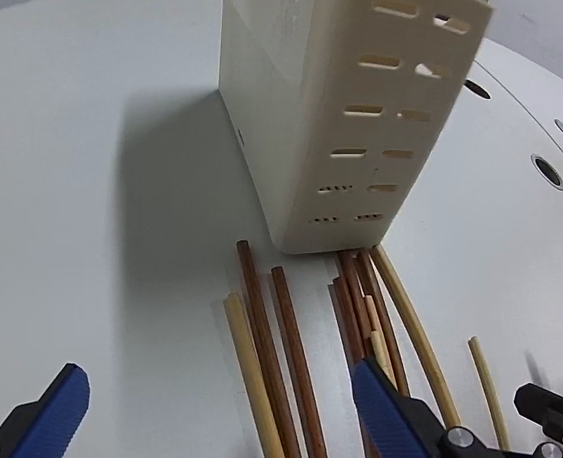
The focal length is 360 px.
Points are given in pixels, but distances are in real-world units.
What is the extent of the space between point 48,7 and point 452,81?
686mm

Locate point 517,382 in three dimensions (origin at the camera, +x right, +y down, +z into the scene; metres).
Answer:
(0.162, 0.092, 0.187)

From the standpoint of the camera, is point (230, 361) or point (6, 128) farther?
point (6, 128)

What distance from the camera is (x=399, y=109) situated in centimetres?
13.9

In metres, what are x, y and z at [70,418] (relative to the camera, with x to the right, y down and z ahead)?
(-0.065, 0.058, 0.087)

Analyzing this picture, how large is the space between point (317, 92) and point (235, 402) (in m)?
0.137

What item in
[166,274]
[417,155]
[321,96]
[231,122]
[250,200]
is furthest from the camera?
[231,122]

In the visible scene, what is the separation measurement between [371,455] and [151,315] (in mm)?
132

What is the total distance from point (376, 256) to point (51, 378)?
19.8 cm

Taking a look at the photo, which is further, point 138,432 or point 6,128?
point 6,128

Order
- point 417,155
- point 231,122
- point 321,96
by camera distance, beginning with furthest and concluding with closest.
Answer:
1. point 231,122
2. point 417,155
3. point 321,96

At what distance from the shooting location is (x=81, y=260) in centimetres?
18.2

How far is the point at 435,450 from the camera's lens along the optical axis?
70mm

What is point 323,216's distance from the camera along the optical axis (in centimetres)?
18.6

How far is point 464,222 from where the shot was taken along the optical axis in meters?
0.269

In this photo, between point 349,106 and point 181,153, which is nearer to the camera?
point 349,106

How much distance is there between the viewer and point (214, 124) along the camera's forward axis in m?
0.279

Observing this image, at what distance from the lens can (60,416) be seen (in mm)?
80

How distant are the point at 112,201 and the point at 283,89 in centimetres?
13.0

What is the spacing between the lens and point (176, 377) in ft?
0.503

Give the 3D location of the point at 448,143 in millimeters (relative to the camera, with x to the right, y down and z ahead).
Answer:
(176, -92, 344)

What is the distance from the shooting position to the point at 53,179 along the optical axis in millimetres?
216

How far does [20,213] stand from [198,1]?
479 mm
